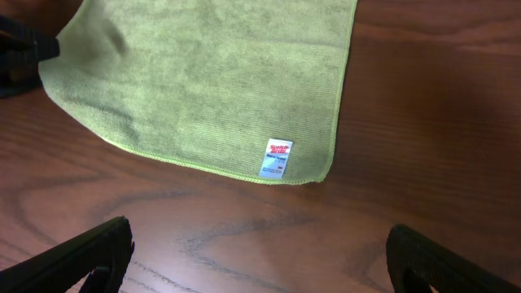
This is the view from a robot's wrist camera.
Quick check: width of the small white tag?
0.8in

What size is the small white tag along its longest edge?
1.4in

